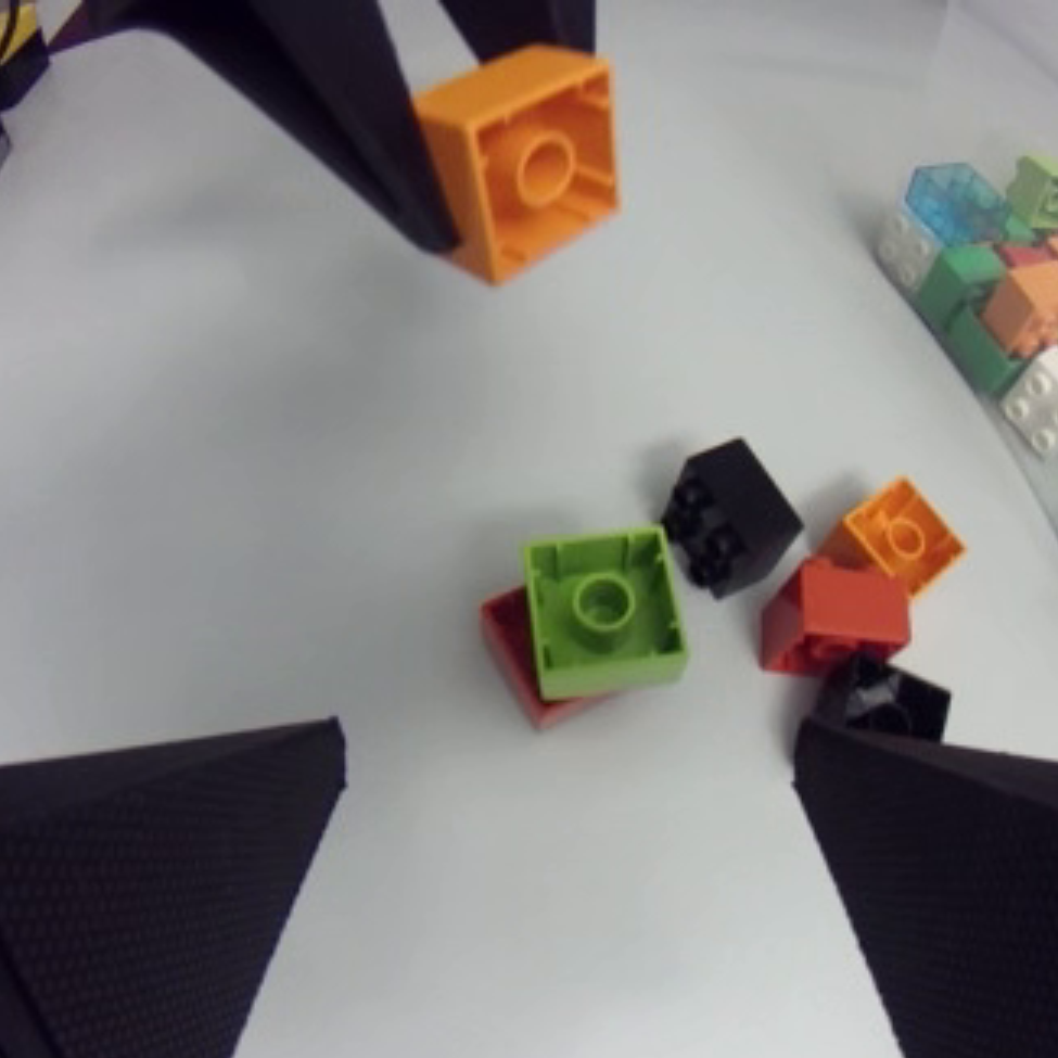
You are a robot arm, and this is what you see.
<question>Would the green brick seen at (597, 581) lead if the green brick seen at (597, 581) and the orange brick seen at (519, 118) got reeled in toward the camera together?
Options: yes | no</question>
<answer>no</answer>
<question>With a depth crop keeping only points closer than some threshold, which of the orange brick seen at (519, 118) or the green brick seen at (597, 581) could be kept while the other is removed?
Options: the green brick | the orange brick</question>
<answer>the orange brick</answer>
